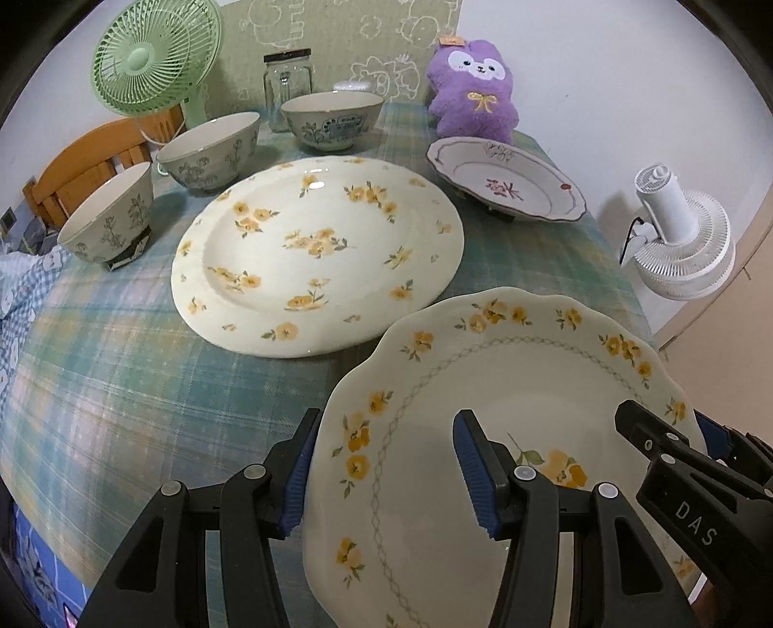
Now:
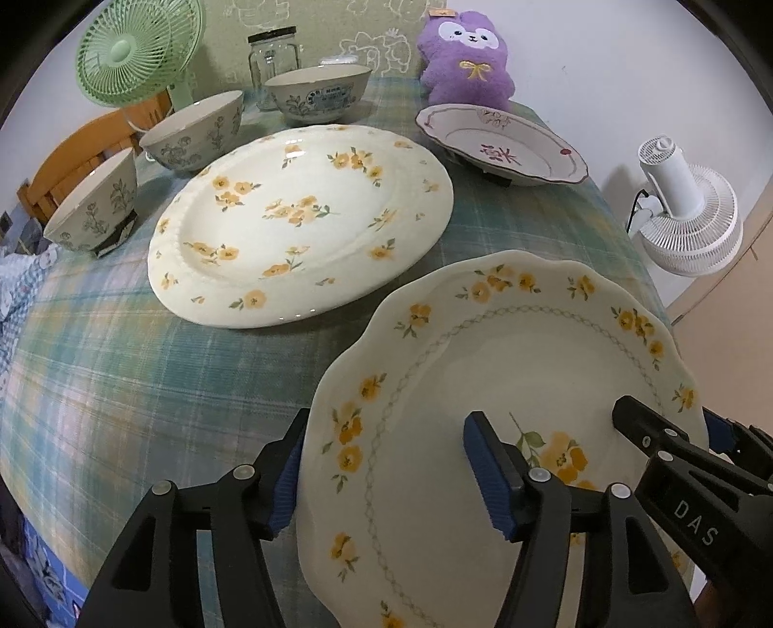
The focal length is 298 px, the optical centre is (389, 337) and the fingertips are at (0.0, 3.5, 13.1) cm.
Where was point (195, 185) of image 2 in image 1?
[216, 208]
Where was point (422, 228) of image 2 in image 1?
[438, 270]
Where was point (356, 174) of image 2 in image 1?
[371, 209]
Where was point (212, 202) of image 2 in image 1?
[232, 227]
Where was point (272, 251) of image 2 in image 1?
[294, 281]
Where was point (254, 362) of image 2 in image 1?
[279, 386]
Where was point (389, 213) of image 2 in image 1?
[404, 251]
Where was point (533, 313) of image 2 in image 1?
[525, 343]
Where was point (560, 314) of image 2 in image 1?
[550, 344]
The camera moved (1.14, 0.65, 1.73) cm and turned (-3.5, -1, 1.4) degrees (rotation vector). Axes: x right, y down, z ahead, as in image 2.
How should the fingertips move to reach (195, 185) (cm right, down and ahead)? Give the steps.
Match in image 1: (216, 208)
Lens distortion: too large to triangulate
Depth by eye ≈ 17.1 cm
Right of the camera ≈ -15.0 cm
Down from the camera ≈ -11.7 cm
From the fingertips = (right, down, depth) - fingertips = (-15.0, -11.7, 17.1) - (0.0, 3.5, 13.1) = (-15.0, -15.2, 4.0) cm
If I closed now, would that point be between the fingertips? no
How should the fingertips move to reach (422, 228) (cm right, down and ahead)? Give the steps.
Match in image 1: (438, 270)
Lens distortion: too large to triangulate
Depth by eye ≈ 14.1 cm
Right of the camera ≈ 1.6 cm
Down from the camera ≈ -5.4 cm
From the fingertips = (right, down, depth) - fingertips = (1.6, -5.4, 14.1) - (0.0, 3.5, 13.1) = (1.6, -8.9, 1.0) cm
If I closed now, would that point be between the fingertips? no
